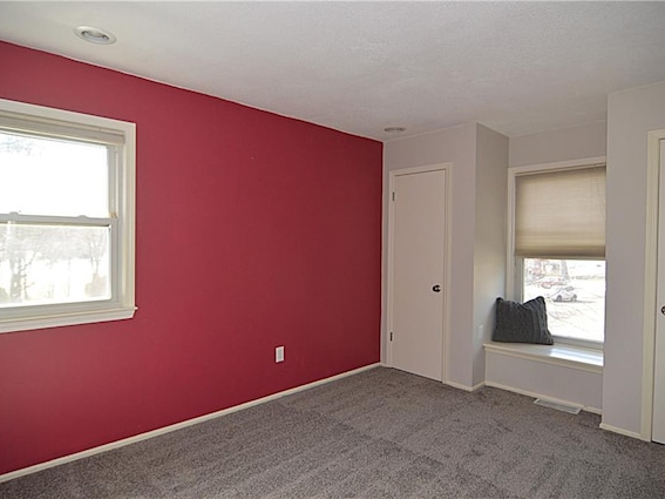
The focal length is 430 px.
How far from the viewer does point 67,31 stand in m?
2.24

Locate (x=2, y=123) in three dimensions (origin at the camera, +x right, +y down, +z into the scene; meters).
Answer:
(-1.78, -0.68, 2.37)

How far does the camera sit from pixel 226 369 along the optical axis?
3.34 meters

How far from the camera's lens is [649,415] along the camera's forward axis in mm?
2851

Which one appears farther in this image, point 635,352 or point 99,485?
point 635,352

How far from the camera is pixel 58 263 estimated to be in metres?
2.62

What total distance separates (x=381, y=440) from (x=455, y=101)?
98.2 inches

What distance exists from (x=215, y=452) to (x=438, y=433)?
4.91ft

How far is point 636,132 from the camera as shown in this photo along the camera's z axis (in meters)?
2.89

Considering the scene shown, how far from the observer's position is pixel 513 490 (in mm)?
2315

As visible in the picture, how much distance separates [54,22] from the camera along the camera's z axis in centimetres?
216

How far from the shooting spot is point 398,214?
448cm

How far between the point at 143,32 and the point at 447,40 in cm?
157

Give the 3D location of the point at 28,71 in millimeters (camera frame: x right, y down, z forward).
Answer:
(-1692, -994, 2449)

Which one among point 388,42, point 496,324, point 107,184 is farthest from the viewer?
point 496,324

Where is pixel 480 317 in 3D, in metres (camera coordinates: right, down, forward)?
(1.36, 0.63, 3.95)

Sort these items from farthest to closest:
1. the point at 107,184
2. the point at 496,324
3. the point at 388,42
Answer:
1. the point at 496,324
2. the point at 107,184
3. the point at 388,42

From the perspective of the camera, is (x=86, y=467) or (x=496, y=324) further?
(x=496, y=324)

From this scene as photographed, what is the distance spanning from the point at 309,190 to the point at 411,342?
1.84 m

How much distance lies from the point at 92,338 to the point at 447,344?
292cm

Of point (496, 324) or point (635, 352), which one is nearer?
point (635, 352)

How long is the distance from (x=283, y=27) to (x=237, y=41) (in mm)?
308

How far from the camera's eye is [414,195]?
4.32 meters
